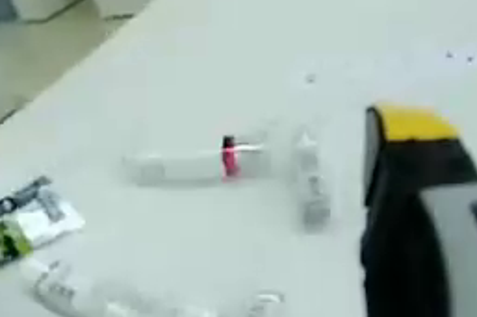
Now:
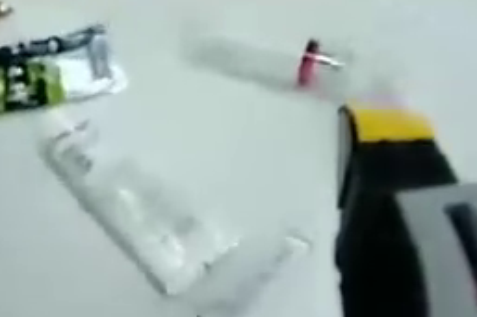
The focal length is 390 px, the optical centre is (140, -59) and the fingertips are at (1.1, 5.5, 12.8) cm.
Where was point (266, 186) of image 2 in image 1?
[228, 264]
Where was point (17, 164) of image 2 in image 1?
[10, 309]
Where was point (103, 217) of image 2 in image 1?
out of view
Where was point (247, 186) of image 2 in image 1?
[212, 269]
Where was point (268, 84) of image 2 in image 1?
[203, 184]
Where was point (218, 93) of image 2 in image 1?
[163, 205]
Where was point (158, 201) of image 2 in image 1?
[143, 304]
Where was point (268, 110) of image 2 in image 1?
[211, 204]
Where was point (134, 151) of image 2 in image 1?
[108, 272]
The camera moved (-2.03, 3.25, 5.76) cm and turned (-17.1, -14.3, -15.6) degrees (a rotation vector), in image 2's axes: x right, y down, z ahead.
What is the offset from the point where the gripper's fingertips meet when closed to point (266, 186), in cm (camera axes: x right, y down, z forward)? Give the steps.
Match in image 1: (228, 264)
Lens distortion: too large to triangulate
Depth by eye ≈ 23.9 cm
Right of the camera ≈ 9.5 cm
Down from the camera ≈ 18.4 cm
From the fingertips = (right, down, depth) - fingertips = (9.5, 18.4, 23.9) - (1.1, 5.5, 12.8) = (8.4, 12.9, 11.1) cm
Between the fingers? no
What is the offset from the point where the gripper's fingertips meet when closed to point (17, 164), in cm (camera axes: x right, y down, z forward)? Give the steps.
Match in image 1: (10, 309)
Lens distortion: too large to triangulate
Depth by eye ≈ 28.3 cm
Right of the camera ≈ -10.5 cm
Down from the camera ≈ 19.2 cm
From the fingertips = (right, down, depth) - fingertips = (-10.5, 19.2, 28.3) - (1.1, 5.5, 12.8) = (-11.6, 13.7, 15.5) cm
Between the fingers? no
